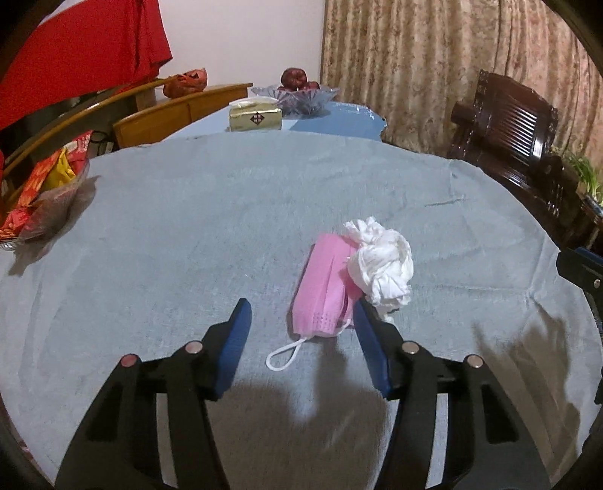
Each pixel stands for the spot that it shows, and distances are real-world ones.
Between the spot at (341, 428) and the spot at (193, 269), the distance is 0.169m.
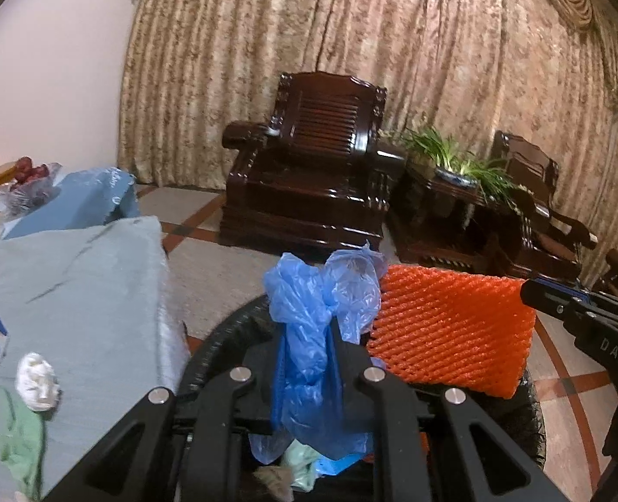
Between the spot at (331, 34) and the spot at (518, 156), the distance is 1.647m.
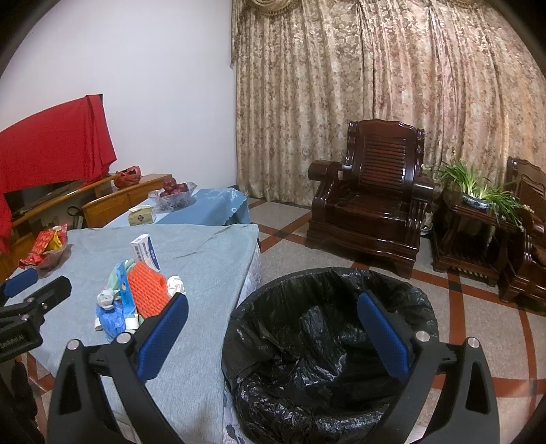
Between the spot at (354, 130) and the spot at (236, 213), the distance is 1.283m.
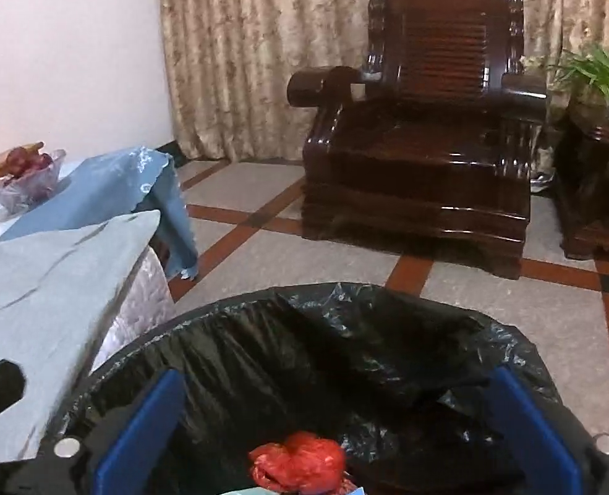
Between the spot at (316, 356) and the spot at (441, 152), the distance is 0.999m.
